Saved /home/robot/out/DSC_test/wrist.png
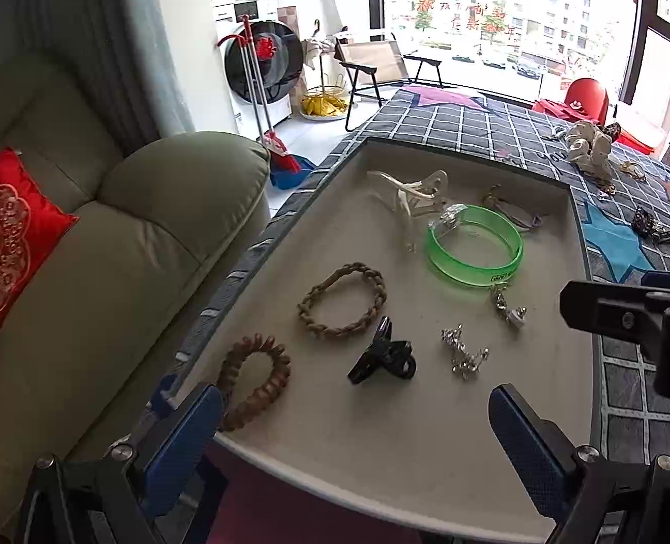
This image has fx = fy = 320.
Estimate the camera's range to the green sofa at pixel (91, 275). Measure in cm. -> 39.5 cm.
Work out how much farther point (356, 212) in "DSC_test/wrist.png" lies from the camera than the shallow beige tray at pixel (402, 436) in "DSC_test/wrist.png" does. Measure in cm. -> 12.1 cm.
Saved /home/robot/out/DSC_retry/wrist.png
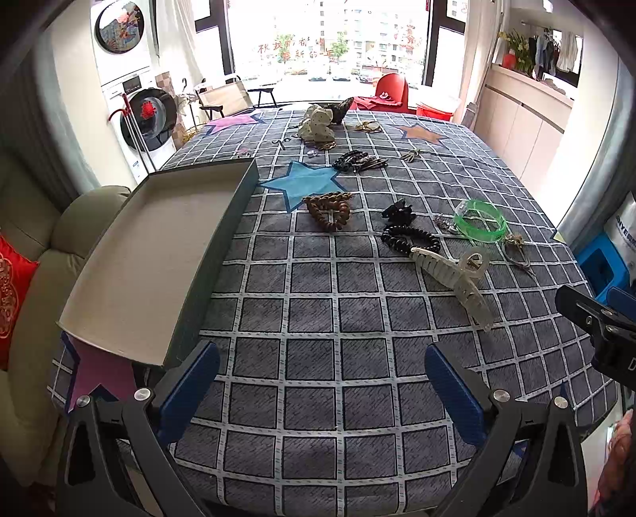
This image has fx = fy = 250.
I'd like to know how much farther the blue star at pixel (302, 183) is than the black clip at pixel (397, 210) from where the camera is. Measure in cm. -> 5.8 cm.
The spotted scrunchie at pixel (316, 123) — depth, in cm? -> 39.0 cm.
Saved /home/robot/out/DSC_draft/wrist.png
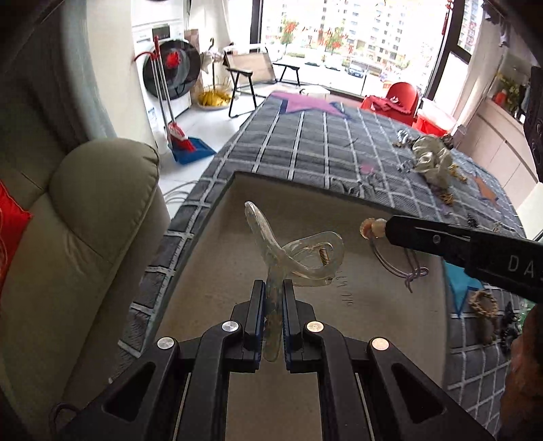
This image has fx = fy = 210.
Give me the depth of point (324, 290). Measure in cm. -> 15.8 cm.
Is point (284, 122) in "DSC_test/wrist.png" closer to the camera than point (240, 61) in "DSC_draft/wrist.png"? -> No.
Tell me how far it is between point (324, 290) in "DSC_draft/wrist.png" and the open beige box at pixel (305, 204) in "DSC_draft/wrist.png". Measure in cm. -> 7.7 cm.
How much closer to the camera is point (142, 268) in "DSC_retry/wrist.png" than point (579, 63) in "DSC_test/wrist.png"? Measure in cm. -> 103.6 cm.
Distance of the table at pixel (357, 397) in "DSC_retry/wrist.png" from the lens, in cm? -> 16.4 cm.
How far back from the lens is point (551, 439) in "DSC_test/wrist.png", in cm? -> 6.4 cm.
